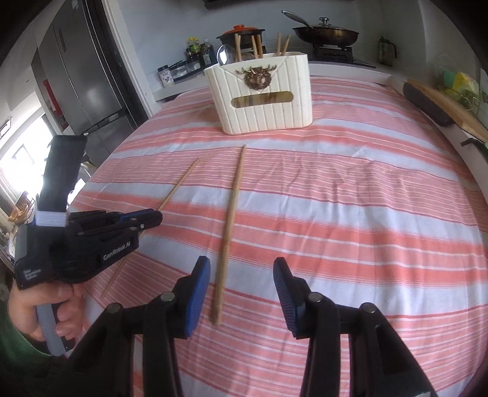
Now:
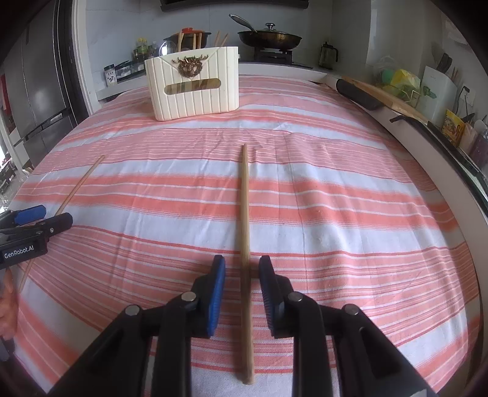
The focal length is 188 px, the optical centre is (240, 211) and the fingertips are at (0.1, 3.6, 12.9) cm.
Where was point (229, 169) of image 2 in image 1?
[310, 210]
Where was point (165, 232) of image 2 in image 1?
[244, 281]
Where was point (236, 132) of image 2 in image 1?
[315, 158]
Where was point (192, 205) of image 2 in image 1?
[274, 254]
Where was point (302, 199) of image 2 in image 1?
[379, 254]
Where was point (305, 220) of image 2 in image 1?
[379, 279]
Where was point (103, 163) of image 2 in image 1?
[170, 183]
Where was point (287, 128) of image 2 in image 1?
[366, 155]
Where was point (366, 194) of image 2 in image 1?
[437, 245]
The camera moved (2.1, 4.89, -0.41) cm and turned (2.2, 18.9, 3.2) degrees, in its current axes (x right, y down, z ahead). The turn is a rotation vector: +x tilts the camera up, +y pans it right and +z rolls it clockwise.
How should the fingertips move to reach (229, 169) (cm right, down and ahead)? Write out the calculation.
Same point in image 1: (310, 210)
Lens distortion: small
Corrected for the turn = (310, 210) rotated by (-2.2, -18.9, -3.2) degrees = (245, 215)
Disparity in y = 215 - 169 = 46 px
Pixels from centre = 215 - 211 = 4 px
Depth = (focal length * move down - pixels from centre * move ahead) / disparity = (188 * 4.89 - 4 * (-0.41)) / 46 = (919.32 - (-1.64)) / 46 = 920.96 / 46 = 20.0 cm
Right of the camera: about -1.3 cm
Down from the camera: about -4.6 cm
Offset = (right, down, depth) - fingertips = (-1.3, -4.6, 20.0) - (0.1, 3.6, 12.9) = (-1.4, -8.2, 7.1) cm
If I closed now, would that point be between the fingertips? no
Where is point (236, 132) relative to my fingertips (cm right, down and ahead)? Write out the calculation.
Same point in image 1: (315, 158)
Lens distortion: small
Corrected for the turn = (315, 158) rotated by (-2.2, -18.9, -3.2) degrees = (246, 167)
Disparity in y = 167 - 132 = 35 px
Pixels from centre = 167 - 211 = -44 px
Depth = (focal length * move down - pixels from centre * move ahead) / disparity = (188 * 4.89 - (-44) * (-0.41)) / 35 = (919.32 - 18.04) / 35 = 901.28 / 35 = 25.8 cm
Right of the camera: about -0.6 cm
Down from the camera: about -11.5 cm
Offset = (right, down, depth) - fingertips = (-0.6, -11.5, 25.8) - (0.1, 3.6, 12.9) = (-0.7, -15.1, 12.9) cm
If I closed now, would that point be between the fingertips? no
